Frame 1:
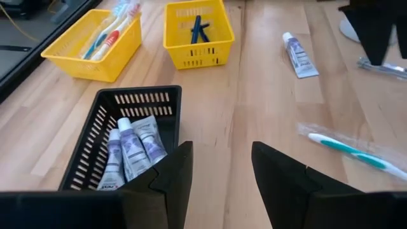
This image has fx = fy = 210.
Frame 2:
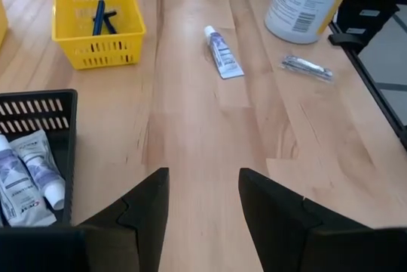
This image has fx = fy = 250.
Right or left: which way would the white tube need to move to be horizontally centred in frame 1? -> left
